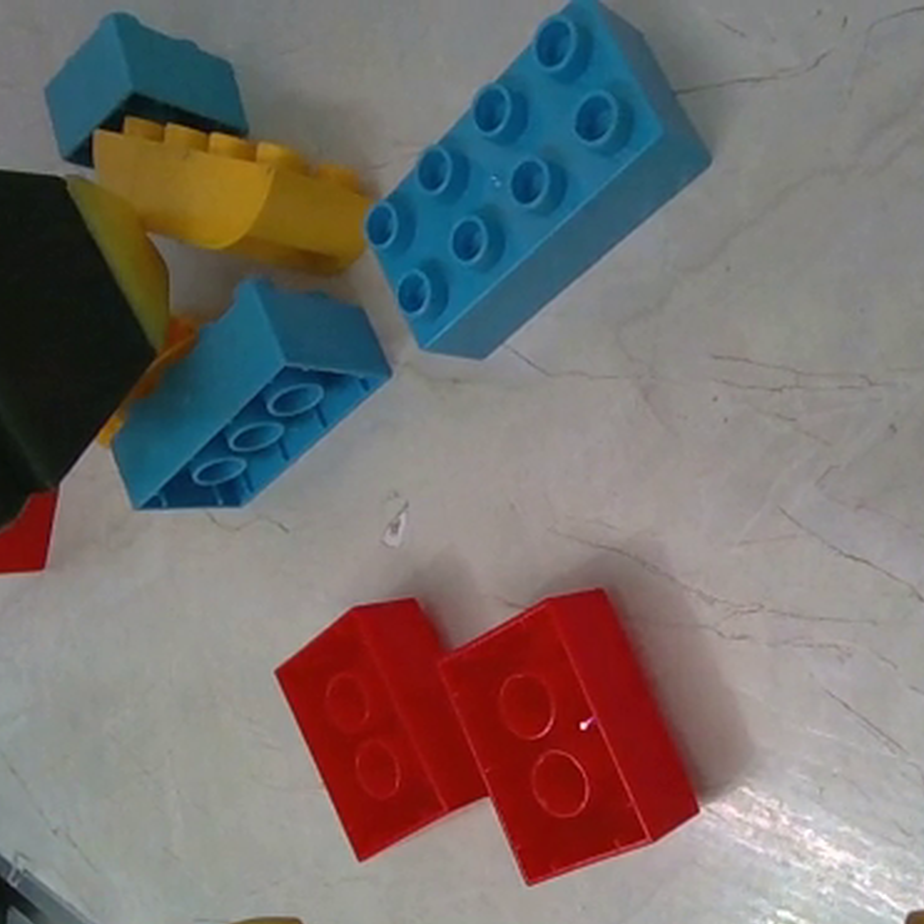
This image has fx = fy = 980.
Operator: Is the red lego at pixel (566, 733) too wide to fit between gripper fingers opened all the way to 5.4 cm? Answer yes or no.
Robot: No
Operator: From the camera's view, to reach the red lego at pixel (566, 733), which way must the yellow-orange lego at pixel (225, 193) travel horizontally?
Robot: Right
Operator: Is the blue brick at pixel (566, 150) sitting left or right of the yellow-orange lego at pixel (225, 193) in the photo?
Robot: Right
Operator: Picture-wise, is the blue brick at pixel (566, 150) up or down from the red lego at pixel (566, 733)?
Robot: Up
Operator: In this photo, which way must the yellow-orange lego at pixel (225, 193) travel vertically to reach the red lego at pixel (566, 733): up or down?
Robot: Down
